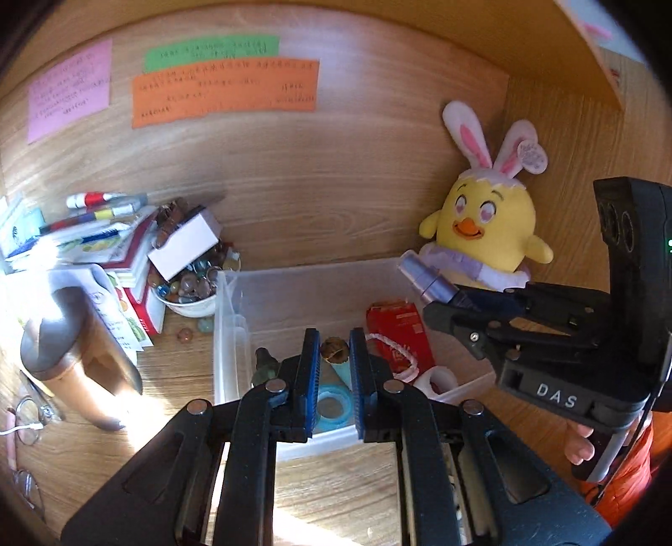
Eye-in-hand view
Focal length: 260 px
Which is nearer to the camera, would you say: pixel (218,86) or pixel (505,219)?
Answer: pixel (218,86)
How do pixel (139,151) and pixel (254,425) compare, which is closer to the camera?
Answer: pixel (254,425)
So which is further, pixel (266,401) or pixel (492,82)?
Answer: pixel (492,82)
